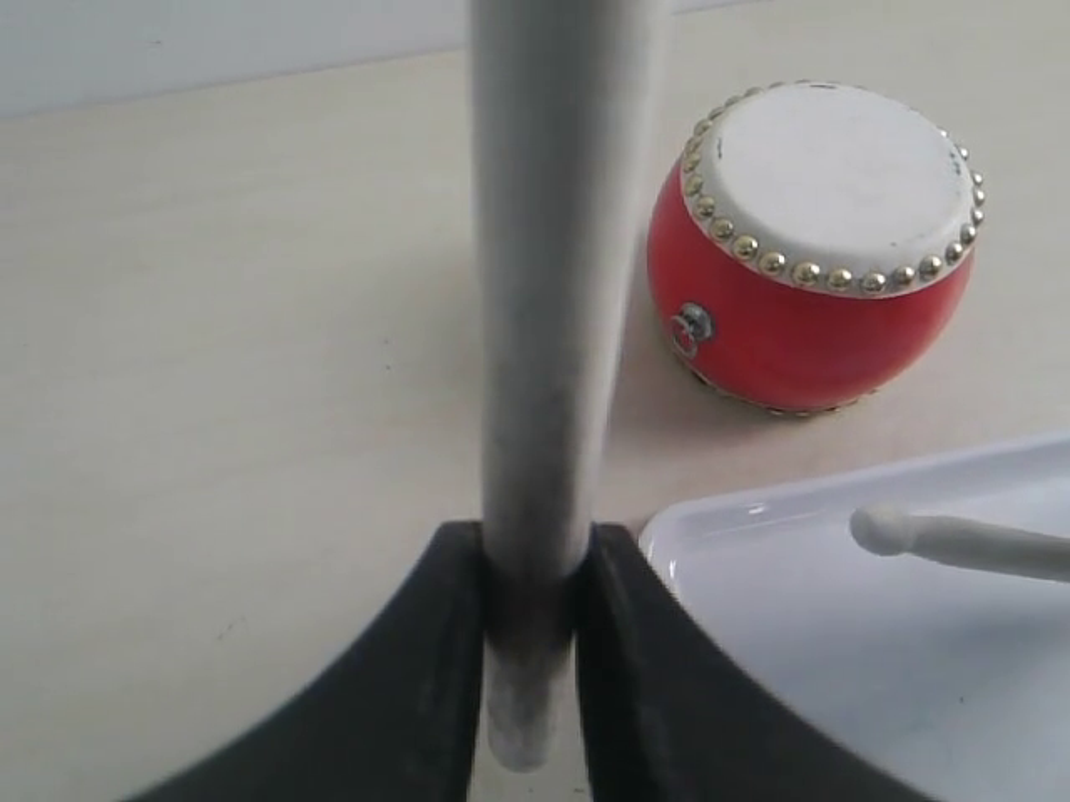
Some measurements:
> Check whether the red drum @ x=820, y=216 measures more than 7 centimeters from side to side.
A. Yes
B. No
A
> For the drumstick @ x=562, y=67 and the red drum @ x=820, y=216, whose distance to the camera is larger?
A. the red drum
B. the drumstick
A
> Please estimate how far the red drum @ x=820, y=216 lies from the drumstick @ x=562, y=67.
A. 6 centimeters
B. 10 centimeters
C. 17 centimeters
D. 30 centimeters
D
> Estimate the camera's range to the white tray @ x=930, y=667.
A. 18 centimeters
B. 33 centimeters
B
